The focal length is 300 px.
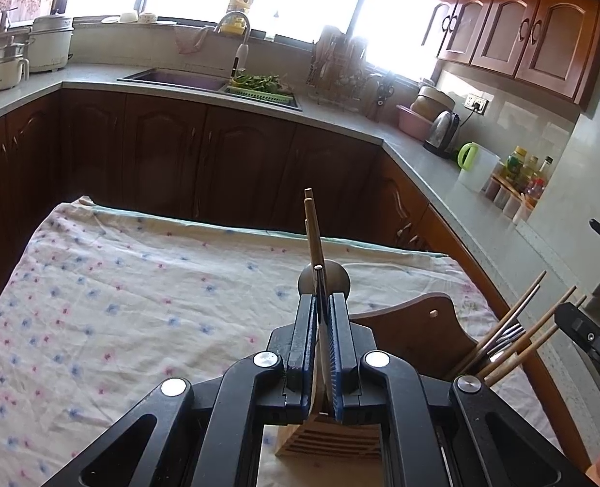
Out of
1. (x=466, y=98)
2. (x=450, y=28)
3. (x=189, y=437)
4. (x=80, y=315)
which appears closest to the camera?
(x=189, y=437)

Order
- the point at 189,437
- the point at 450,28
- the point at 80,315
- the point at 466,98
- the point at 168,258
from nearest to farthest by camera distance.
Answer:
the point at 189,437, the point at 80,315, the point at 168,258, the point at 450,28, the point at 466,98

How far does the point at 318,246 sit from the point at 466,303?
18.03 inches

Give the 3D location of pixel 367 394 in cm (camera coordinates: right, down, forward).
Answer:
(1.8, 4.1, 7.3)

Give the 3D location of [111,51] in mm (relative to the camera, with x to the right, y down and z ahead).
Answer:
(-1114, -1072, 1193)

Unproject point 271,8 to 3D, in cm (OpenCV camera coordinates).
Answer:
(-18.7, -134.4, 132.7)

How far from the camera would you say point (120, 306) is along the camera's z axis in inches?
12.02

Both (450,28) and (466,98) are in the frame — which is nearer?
(450,28)

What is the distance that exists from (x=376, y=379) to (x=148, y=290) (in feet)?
1.102

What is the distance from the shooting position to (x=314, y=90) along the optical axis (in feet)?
4.515

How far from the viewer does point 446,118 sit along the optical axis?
3.846 ft

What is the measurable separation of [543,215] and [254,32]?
1.595 metres

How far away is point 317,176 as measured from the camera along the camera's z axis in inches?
48.38

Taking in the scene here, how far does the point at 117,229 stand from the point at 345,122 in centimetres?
103.1

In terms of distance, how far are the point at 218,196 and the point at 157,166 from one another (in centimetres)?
29.8

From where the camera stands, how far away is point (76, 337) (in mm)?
249

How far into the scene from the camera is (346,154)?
1.175 meters

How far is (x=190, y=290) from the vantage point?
36.0 cm

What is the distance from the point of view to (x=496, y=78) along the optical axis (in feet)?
2.998

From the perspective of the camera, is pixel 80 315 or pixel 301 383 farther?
pixel 80 315

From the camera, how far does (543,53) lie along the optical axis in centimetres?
59.3

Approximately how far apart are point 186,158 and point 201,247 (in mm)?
841

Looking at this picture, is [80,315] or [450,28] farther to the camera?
[450,28]
